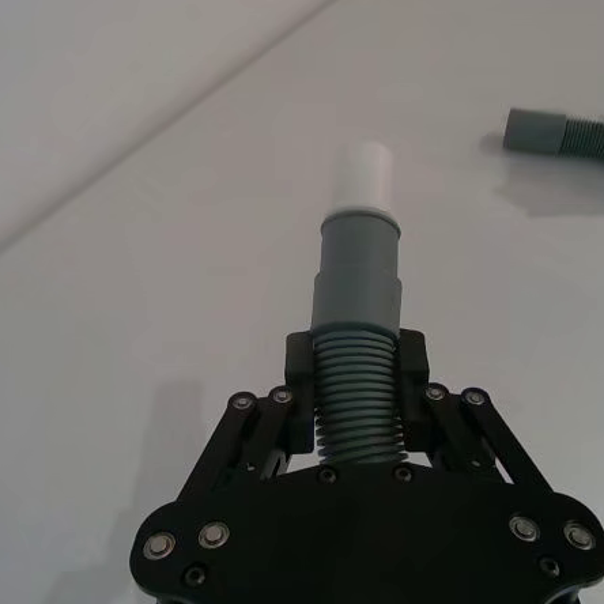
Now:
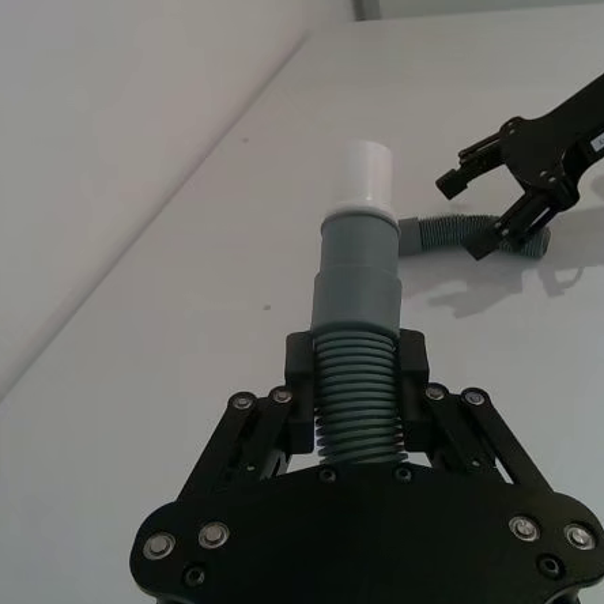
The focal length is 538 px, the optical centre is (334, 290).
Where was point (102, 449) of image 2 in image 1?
[197, 252]
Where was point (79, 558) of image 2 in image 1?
[159, 342]
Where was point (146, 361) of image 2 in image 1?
[254, 181]
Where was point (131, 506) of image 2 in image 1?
[215, 312]
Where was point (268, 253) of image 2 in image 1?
[400, 109]
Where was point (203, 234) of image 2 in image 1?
[335, 71]
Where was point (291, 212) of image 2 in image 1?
[433, 74]
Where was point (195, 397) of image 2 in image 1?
[297, 230]
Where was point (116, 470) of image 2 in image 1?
[207, 274]
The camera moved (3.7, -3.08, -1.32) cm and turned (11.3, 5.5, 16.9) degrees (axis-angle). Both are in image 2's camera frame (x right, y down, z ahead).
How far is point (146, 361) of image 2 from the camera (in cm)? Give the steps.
Match in image 1: (254, 181)
Lens distortion: small
With the camera's turn undone = (254, 181) rotated by (-11.3, -5.5, -16.9) degrees = (190, 322)
Disparity in x = 190 - 146 = 44 px
Pixels from centre = 190 - 334 = -144 px
Depth = (focal length * move right - pixels from centre * move ahead) / disparity = (538 * 3.7 - (-144) * (-1.32)) / 44 = (1990.6 - 190.08) / 44 = 1800.52 / 44 = 40.9 cm
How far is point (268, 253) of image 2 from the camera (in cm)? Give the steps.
Match in image 1: (400, 109)
Lens distortion: small
With the camera's turn undone = (400, 109) rotated by (-11.3, -5.5, -16.9) degrees = (309, 217)
Disparity in x = 309 - 268 = 41 px
Pixels from centre = 309 - 334 = -25 px
Depth = (focal length * move right - pixels from centre * move ahead) / disparity = (538 * 3.7 - (-25) * (-1.32)) / 41 = (1990.6 - 33) / 41 = 1957.6 / 41 = 47.7 cm
